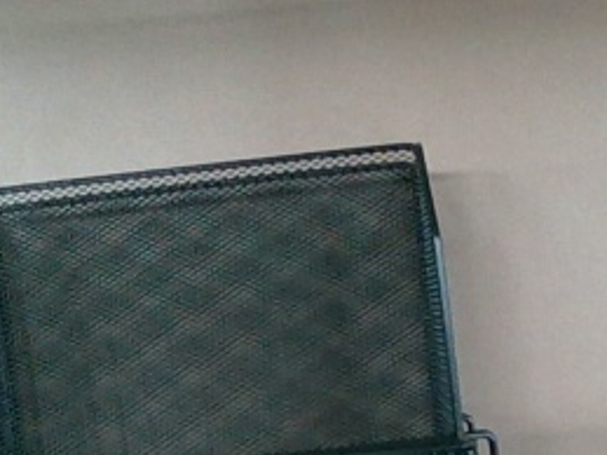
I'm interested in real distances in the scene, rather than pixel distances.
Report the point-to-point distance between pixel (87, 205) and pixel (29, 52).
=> 3.6 in
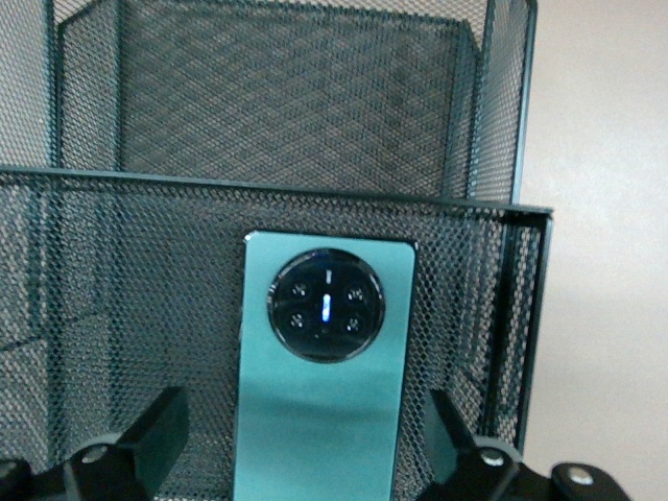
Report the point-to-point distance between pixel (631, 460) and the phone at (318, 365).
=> 12.2 in
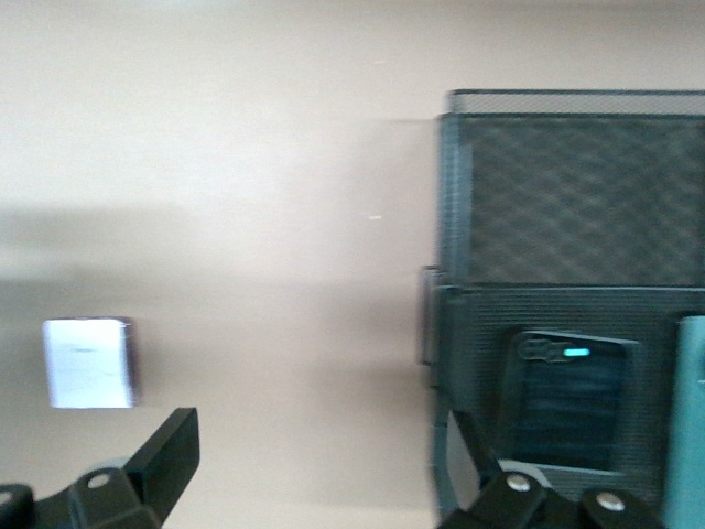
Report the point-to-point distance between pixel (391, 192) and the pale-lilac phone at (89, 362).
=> 12.7 in
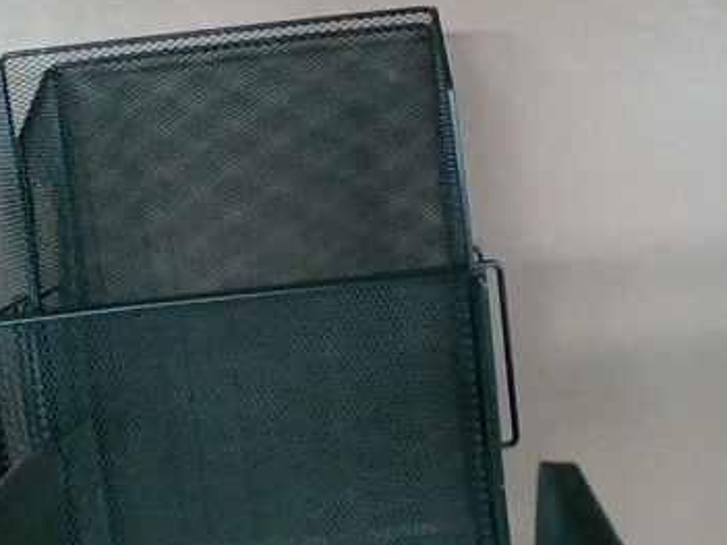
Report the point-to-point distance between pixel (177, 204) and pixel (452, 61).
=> 7.7 in
